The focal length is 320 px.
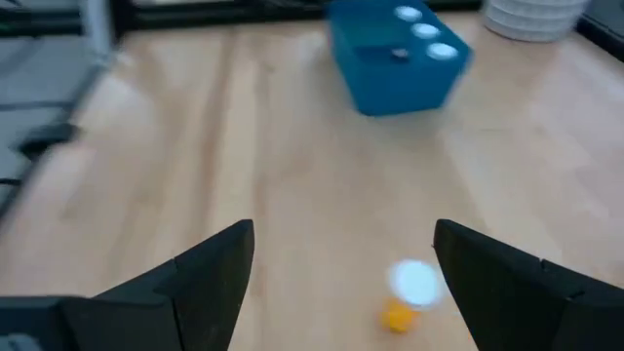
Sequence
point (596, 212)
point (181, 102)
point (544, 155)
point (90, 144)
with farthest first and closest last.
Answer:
point (181, 102)
point (90, 144)
point (544, 155)
point (596, 212)

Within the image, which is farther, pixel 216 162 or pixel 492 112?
pixel 492 112

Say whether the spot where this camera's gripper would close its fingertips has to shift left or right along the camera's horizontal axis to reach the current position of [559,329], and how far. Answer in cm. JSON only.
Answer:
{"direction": "right", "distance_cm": 3.5}

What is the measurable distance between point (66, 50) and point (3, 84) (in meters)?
0.10

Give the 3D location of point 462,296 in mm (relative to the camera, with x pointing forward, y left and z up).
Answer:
(89, -42, -34)

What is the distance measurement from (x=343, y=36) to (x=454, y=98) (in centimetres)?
15.4

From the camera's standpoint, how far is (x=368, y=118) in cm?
36.3

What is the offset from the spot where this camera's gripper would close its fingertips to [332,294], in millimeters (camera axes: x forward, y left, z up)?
(120, -3, -67)

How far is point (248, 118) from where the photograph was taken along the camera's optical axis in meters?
0.37

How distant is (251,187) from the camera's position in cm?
29.8

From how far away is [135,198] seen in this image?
0.960 feet

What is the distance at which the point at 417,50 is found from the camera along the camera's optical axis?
0.38m

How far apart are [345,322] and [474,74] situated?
365mm

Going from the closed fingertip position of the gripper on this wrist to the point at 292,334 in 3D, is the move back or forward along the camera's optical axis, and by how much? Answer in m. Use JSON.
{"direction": "forward", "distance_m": 0.102}

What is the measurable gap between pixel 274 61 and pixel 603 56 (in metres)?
0.46

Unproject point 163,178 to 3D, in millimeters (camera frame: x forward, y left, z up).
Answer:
(309, 148, -2)

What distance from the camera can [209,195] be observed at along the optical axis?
0.29 metres

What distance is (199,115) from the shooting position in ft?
1.23

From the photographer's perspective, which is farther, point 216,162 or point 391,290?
point 216,162

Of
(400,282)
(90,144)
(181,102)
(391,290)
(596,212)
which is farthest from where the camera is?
(181,102)

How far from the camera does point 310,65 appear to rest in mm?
444

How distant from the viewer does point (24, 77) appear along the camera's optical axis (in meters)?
0.46

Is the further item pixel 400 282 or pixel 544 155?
pixel 544 155

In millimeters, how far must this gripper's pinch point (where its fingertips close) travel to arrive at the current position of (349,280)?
141

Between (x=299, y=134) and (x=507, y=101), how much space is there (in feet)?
0.83

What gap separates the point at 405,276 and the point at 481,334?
95 millimetres

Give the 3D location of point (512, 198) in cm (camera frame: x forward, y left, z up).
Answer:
(28.2, -17.9, -1.9)
